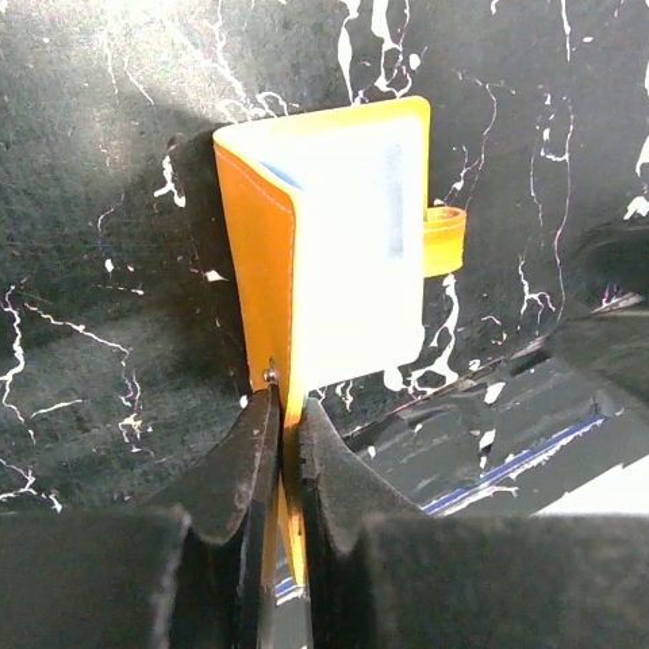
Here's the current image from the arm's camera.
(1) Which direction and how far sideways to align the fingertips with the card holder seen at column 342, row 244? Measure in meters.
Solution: right by 0.02 m
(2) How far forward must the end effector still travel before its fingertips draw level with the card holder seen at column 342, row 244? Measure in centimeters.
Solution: about 7 cm
